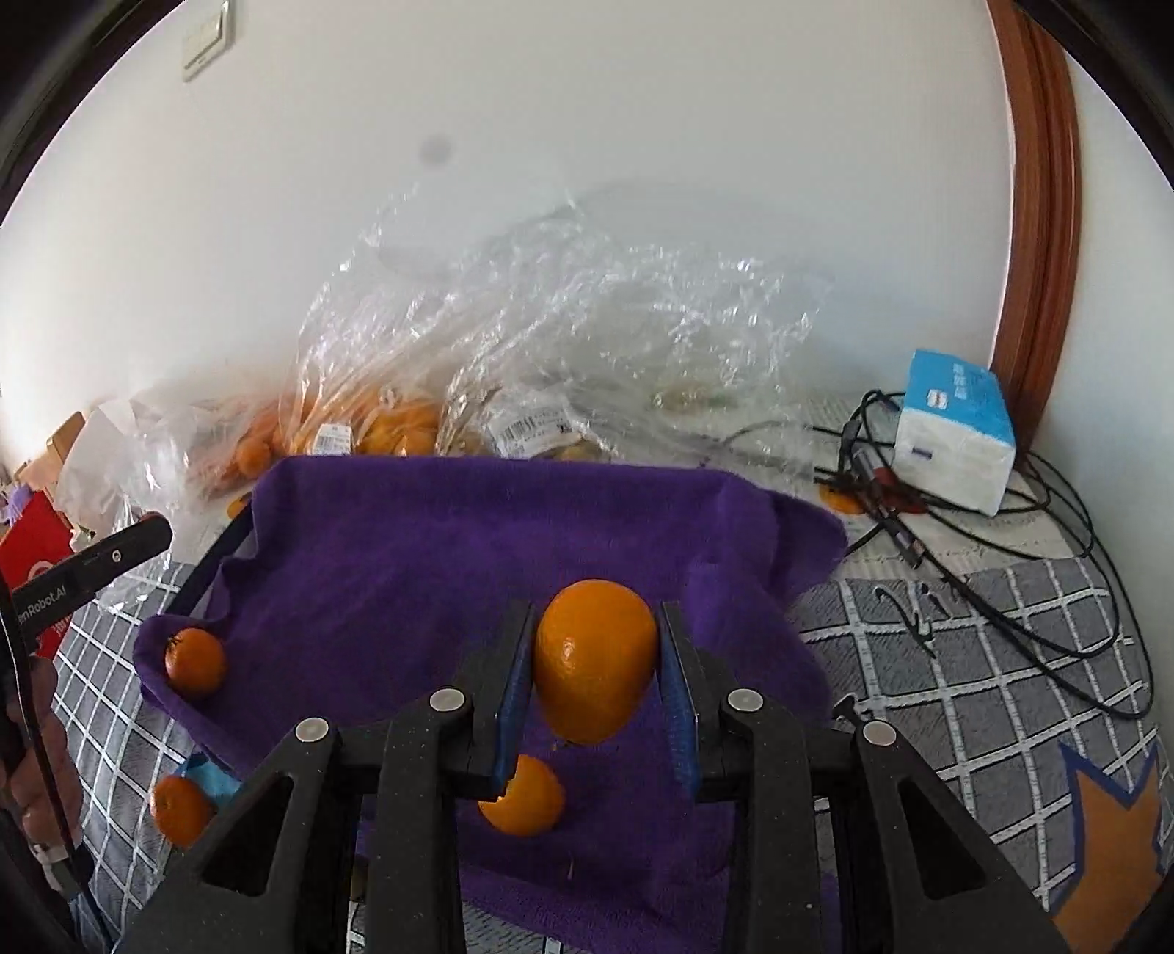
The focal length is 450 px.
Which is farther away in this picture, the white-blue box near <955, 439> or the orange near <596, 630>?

The white-blue box

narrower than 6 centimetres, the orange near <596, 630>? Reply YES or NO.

YES

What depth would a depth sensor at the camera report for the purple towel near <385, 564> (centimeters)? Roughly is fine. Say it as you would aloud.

Twenty-five centimetres

